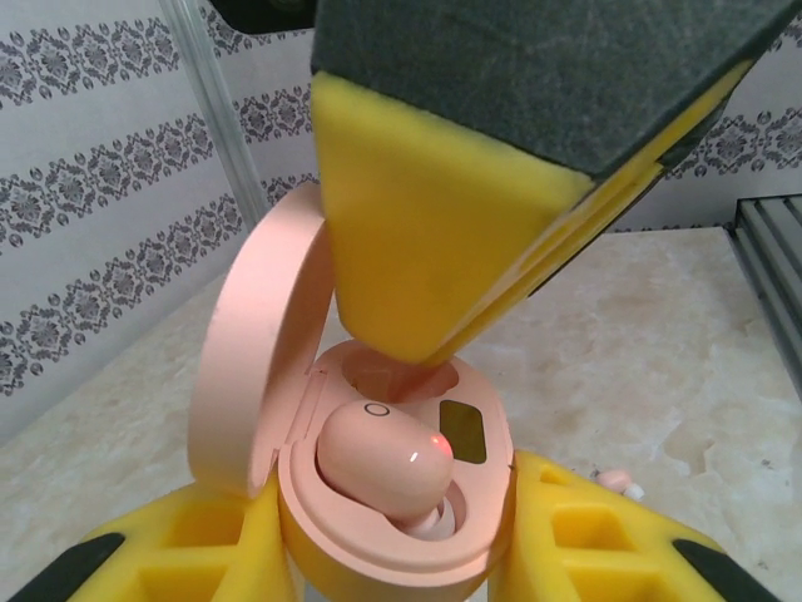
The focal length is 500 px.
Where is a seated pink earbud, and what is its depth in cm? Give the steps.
Location: (380, 457)
Edges: (324, 423), (444, 496)
Size in pixels = √((444 − 324)² + (496 − 423)²) = 140 px
Physical size ≈ 2.1 cm
Distance = focal length × physical size ÷ size in pixels = 500 × 2.1 ÷ 140 = 7.5 cm
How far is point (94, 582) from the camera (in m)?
0.053
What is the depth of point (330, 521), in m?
0.068
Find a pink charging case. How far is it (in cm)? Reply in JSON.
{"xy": [352, 548], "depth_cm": 6.6}
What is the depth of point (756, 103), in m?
0.557
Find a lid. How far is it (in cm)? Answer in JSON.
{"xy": [268, 319], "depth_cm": 5.6}
